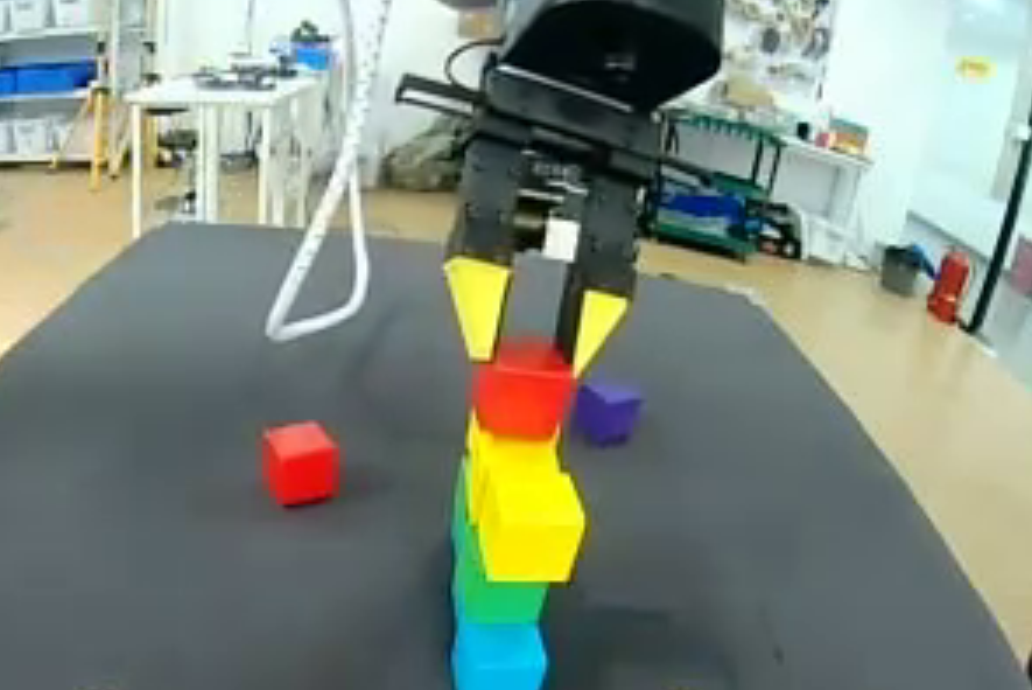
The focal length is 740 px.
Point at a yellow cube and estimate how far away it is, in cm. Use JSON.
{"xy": [529, 527], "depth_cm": 25.3}
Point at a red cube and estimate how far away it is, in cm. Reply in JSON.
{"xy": [522, 390], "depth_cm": 27.6}
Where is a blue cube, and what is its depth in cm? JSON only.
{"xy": [502, 660], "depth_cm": 27.3}
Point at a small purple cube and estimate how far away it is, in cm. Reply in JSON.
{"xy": [610, 408], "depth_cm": 45.9}
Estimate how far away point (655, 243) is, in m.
3.786
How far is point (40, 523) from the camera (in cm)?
34.3
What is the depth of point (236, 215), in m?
3.145
